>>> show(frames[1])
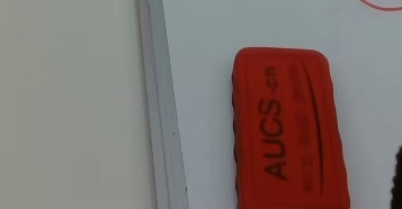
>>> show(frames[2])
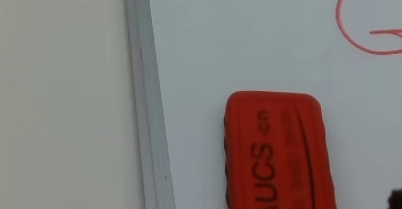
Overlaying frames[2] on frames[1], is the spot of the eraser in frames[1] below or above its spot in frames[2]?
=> above
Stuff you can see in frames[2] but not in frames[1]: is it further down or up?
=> up
